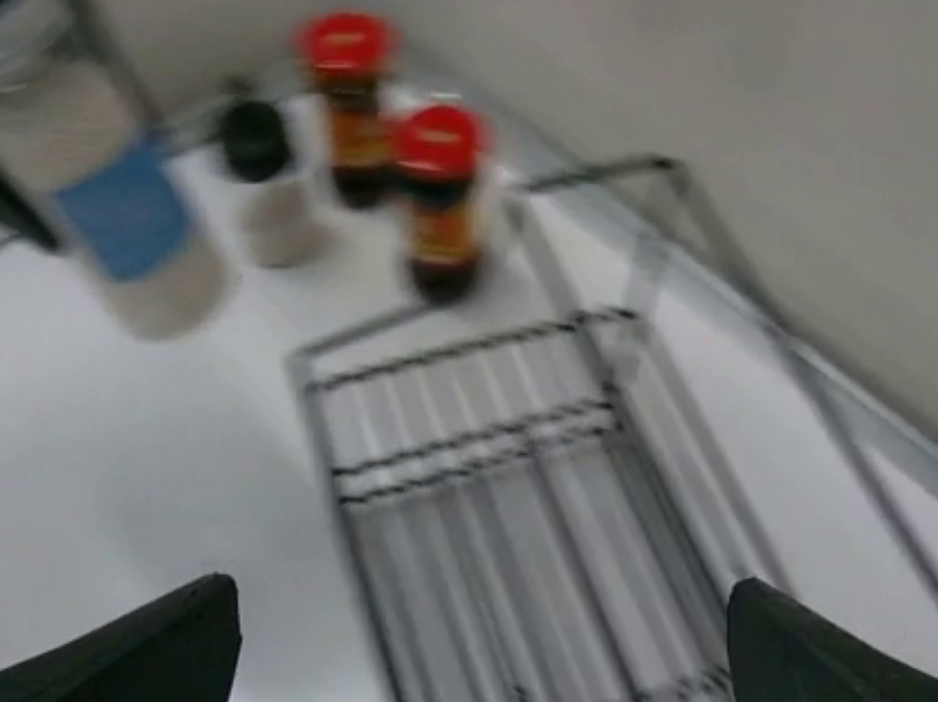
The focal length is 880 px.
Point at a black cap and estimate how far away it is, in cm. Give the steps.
Pixel: (254, 164)
Endpoints: (232, 101), (275, 177)
Apparent span = sqrt((275 - 232)**2 + (177 - 101)**2) = 87 px
Actual span ~ 5.9 cm
Depth = focal length * actual span / apparent span = 880 * 5.9 / 87 = 59.7 cm
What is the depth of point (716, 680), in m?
0.543
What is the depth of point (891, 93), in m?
0.501
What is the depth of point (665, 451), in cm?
62.6
